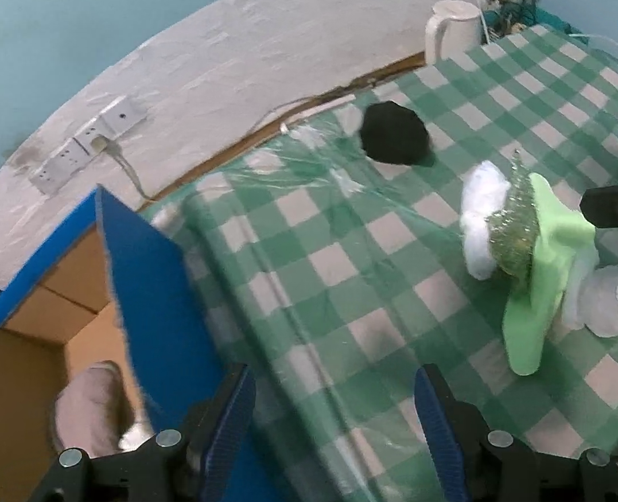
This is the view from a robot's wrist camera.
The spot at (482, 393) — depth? In this image, the depth of the spot at (482, 393) is roughly 20.6 cm.
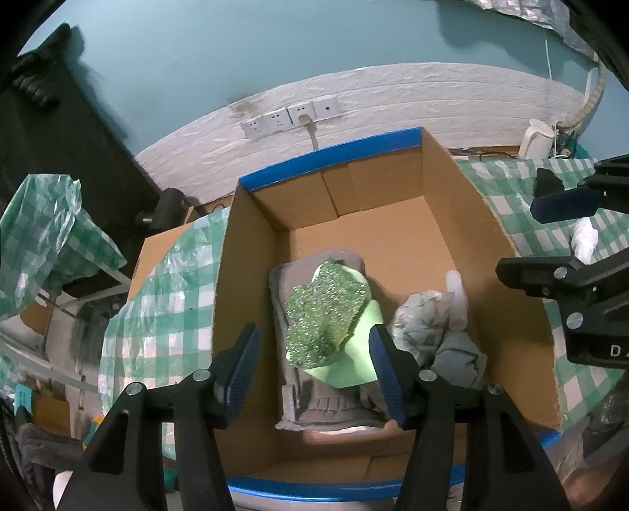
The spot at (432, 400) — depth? In this image, the depth of the spot at (432, 400) is roughly 5.8 cm.
